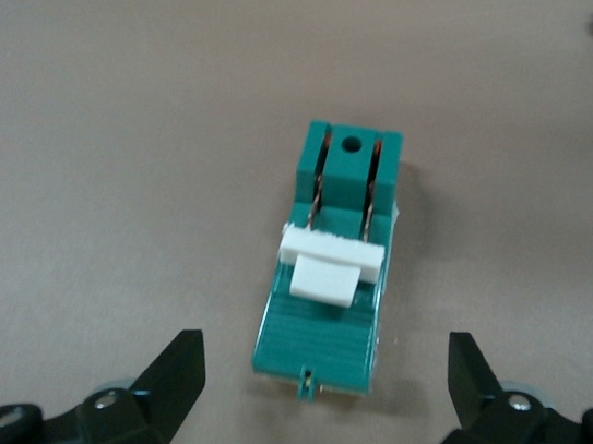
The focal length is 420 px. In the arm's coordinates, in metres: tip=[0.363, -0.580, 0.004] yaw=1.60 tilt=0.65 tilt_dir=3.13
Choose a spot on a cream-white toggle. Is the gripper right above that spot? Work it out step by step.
Cream-white toggle: at (328, 266)
Where the gripper would land: (326, 356)
Gap right in the picture ≈ 0.001 m
Gap up in the picture ≈ 0.025 m
Picture right, in the arm's axes = (cos(yaw), sin(yaw)) = (cos(1.60), sin(1.60)) = (-0.029, 1.000)
Picture up, in the arm's axes = (-sin(yaw), cos(yaw)) = (-1.000, -0.029)
Move = gap right × picture right + gap up × picture up = 0.001 × (-0.029, 1.000) + 0.025 × (-1.000, -0.029) = (-0.025, 0.000) m
Goal = tip + move = (0.363, -0.580) + (-0.025, 0.000) = (0.338, -0.580) m
Distance to move = √((-0.025)² + 0.000²) = 0.025 m
Lined up (within 0.02 m)? 0.025 ≥ 0.02, so no
